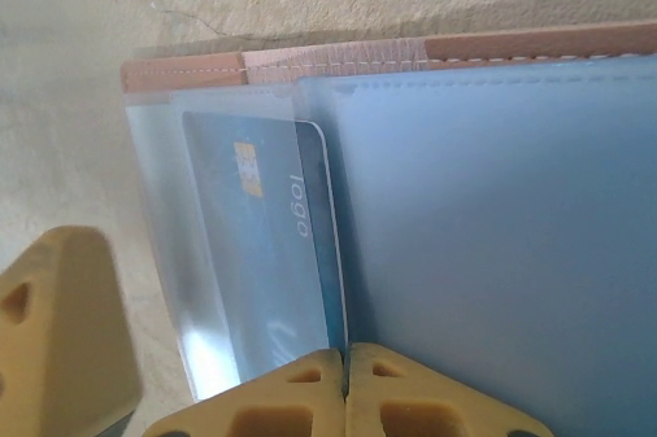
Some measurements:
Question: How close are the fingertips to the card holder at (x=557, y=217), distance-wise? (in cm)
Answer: ~5.2 cm.

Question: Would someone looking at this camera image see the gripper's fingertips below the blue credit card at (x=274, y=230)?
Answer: Yes.

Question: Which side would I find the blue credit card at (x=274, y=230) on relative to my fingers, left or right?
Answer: Left.

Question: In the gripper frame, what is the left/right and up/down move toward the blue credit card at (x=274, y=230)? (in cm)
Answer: 1.5 cm left, 2.0 cm up.

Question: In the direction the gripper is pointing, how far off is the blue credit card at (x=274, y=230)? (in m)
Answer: ~0.016 m.

